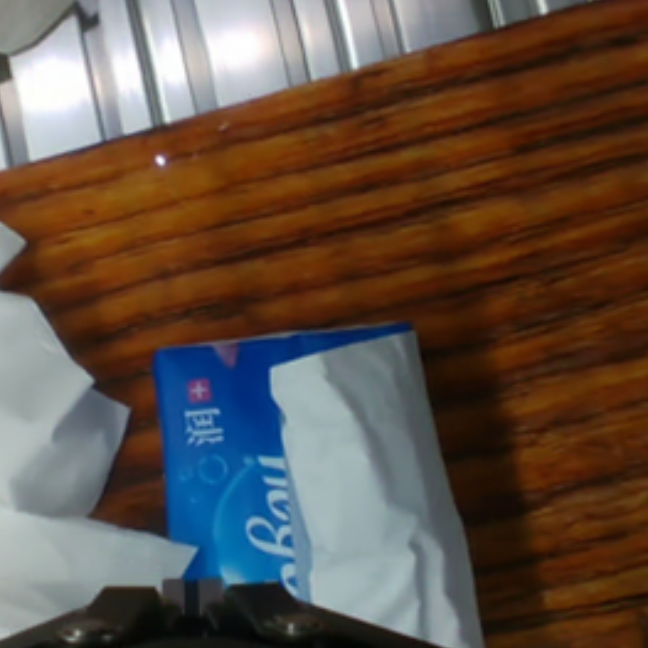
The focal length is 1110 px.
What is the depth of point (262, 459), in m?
0.383
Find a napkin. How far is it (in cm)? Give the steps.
Position in the image: (365, 466)
Edges: (302, 518), (450, 491)
Size in the image = sqrt((450 - 302)^2 + (518 - 491)^2) = 150 px
True size: about 5.1 cm
Depth = focal length * true size / size in the image = 1110 * 5.1 / 150 = 37.7 cm
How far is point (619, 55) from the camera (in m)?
0.449
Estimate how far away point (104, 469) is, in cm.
42.8
